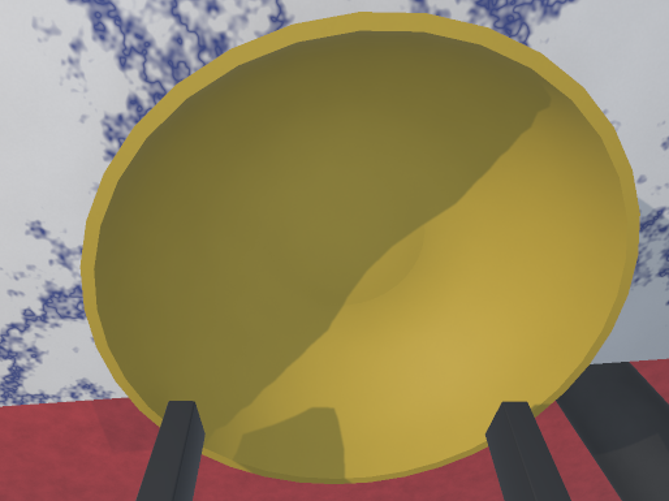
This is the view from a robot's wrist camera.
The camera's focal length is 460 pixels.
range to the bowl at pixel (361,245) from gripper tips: 0.06 metres
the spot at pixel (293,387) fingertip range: 0.04 metres
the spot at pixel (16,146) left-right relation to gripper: left
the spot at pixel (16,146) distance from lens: 0.14 metres
